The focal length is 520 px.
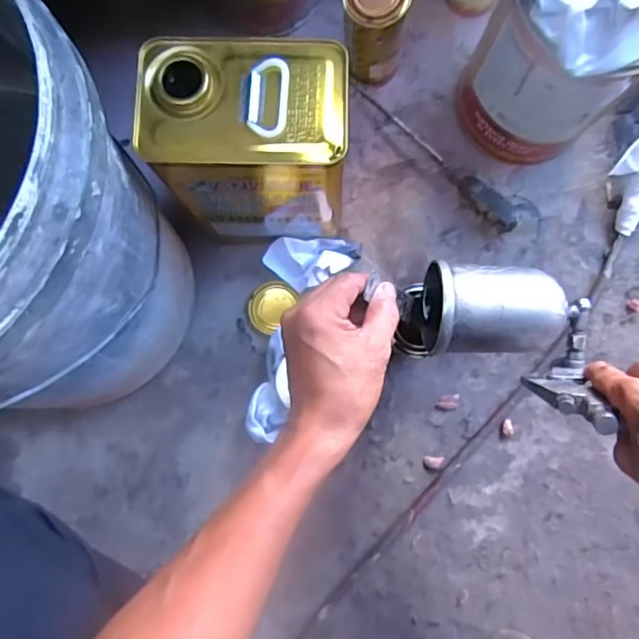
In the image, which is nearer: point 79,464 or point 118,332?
point 118,332

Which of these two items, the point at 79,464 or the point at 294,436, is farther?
the point at 79,464

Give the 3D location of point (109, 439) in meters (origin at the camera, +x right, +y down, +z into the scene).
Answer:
(-0.245, 0.140, 0.617)

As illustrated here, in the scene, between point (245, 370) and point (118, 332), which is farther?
point (245, 370)

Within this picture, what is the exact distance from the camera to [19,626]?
32.8cm

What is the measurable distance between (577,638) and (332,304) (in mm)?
550

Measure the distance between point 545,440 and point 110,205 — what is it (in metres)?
0.539

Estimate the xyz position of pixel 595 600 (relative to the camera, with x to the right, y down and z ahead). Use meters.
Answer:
(0.327, 0.333, 0.616)

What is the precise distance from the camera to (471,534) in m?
0.625

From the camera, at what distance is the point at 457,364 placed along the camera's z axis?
61.9 centimetres

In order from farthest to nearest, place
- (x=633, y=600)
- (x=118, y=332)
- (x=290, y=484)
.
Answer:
(x=633, y=600), (x=118, y=332), (x=290, y=484)

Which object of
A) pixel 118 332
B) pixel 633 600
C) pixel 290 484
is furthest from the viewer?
pixel 633 600

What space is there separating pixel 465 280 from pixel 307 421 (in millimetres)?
168

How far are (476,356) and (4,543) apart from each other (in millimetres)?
488

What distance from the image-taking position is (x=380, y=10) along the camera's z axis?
0.545 m

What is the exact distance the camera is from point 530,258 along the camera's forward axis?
0.634 meters

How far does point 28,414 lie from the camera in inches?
24.01

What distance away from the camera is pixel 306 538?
2.039 ft

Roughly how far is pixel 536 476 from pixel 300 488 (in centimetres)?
40.0

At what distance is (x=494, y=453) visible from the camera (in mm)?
629

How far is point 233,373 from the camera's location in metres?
0.628

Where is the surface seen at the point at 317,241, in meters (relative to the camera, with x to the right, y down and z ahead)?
(-0.003, -0.091, 0.612)

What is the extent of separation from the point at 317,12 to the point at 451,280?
1.541ft
